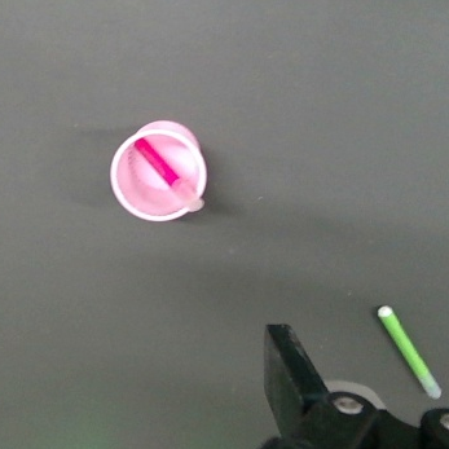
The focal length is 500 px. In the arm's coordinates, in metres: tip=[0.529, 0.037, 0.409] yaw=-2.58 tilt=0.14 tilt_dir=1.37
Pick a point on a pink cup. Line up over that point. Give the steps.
Pink cup: at (145, 196)
Going straight down, the gripper lands at: (177, 159)
Error right in the picture ≈ -0.032 m
Error up in the picture ≈ -0.034 m
Picture right, in the arm's axes = (cos(yaw), sin(yaw)) = (cos(-2.58), sin(-2.58)) = (-0.846, -0.533)
Picture up, in the arm's axes = (-sin(yaw), cos(yaw)) = (0.533, -0.846)
Move = error right · picture right + error up · picture up = -0.032 · (-0.846, -0.533) + (-0.034) · (0.533, -0.846) = (0.009, 0.046) m
Target = tip + move = (0.529, 0.037) + (0.009, 0.046) = (0.538, 0.083) m
Distance to move = √(0.009² + 0.046²) = 0.047 m
Already lined up (within 0.02 m)? 0.047 ≥ 0.02, so no
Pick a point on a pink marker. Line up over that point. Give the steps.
Pink marker: at (155, 161)
Going straight down, the gripper lands at: (177, 159)
Error right in the picture ≈ -0.022 m
Error up in the picture ≈ 0.000 m
Picture right, in the arm's axes = (cos(yaw), sin(yaw)) = (cos(-2.58), sin(-2.58)) = (-0.846, -0.533)
Picture up, in the arm's axes = (-sin(yaw), cos(yaw)) = (0.533, -0.846)
Move = error right · picture right + error up · picture up = -0.022 · (-0.846, -0.533) + 0.000 · (0.533, -0.846) = (0.019, 0.012) m
Target = tip + move = (0.529, 0.037) + (0.019, 0.012) = (0.548, 0.049) m
Distance to move = √(0.019² + 0.012²) = 0.022 m
Already lined up (within 0.02 m)? 0.022 ≥ 0.02, so no
